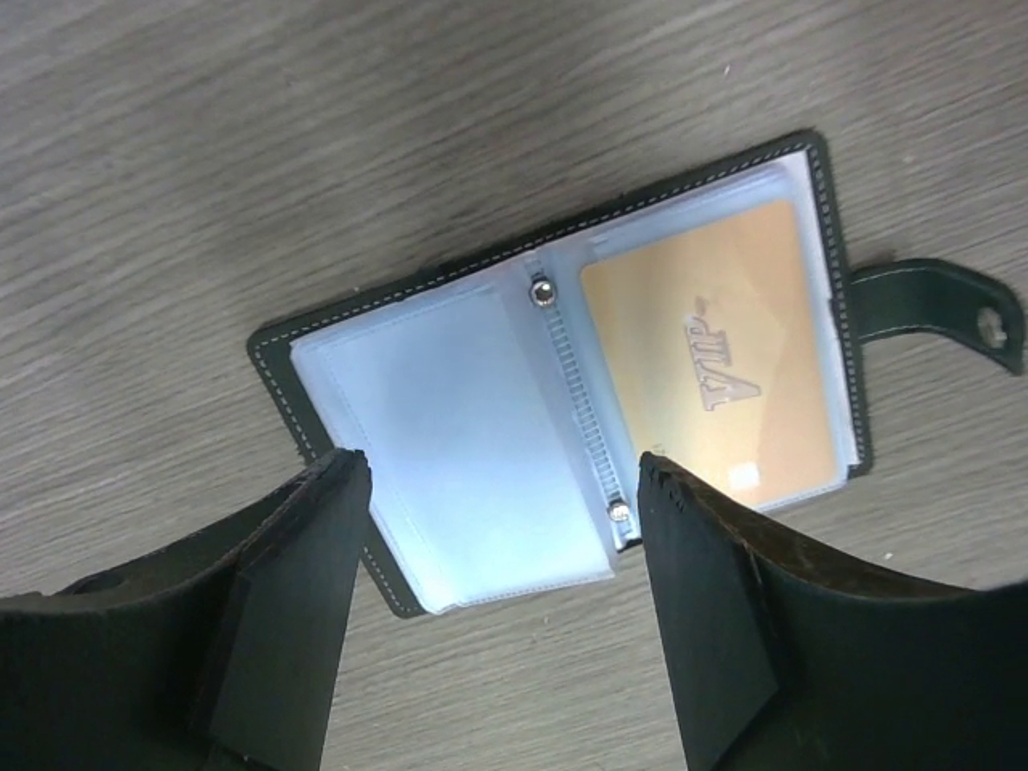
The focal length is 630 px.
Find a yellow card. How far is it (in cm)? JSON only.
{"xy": [701, 312], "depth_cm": 16.3}
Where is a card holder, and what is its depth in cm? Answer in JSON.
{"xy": [493, 381], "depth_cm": 16.9}
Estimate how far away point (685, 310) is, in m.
0.163
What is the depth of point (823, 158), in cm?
15.5
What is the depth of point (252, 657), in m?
0.082
